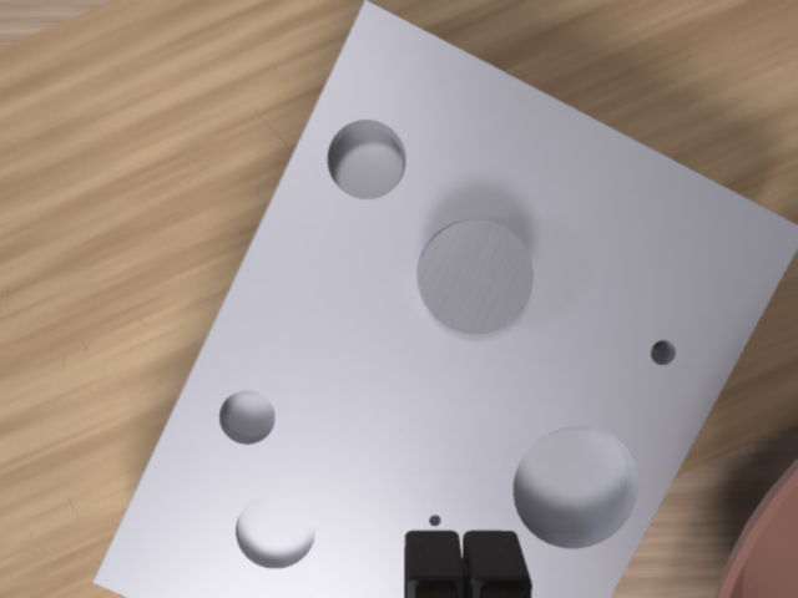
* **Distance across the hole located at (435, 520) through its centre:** 4 mm
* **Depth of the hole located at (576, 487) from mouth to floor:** 11 mm
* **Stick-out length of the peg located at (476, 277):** 11 mm
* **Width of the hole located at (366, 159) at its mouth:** 25 mm
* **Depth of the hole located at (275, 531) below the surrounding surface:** 4 mm
